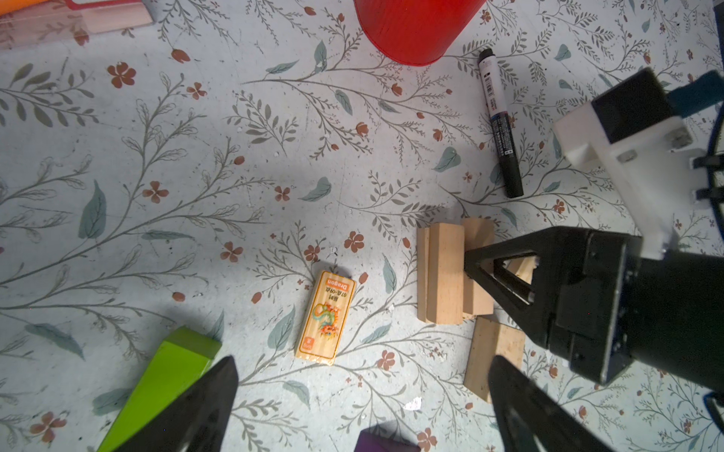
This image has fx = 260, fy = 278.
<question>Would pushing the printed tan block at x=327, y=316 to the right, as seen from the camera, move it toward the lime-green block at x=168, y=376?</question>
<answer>no</answer>
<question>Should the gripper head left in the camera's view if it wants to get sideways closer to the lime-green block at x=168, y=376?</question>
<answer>yes</answer>
